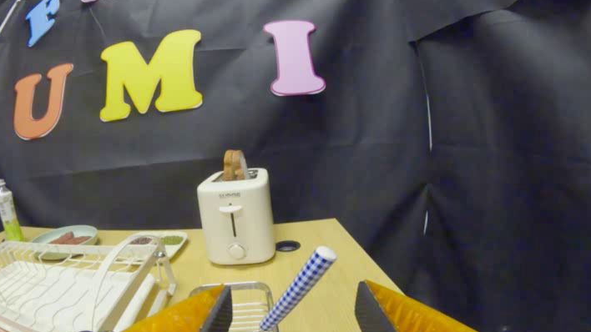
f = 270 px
which one closer to camera, the spoon or the toaster?
a) the spoon b) the toaster
a
Can the hand, opened 17 centimetres, get around the toaster?
a) Yes b) No
a
What is the Euclidean distance between the spoon seen at (295, 290) and the toaster seen at (236, 217)?
a) 106 centimetres b) 56 centimetres c) 29 centimetres
c
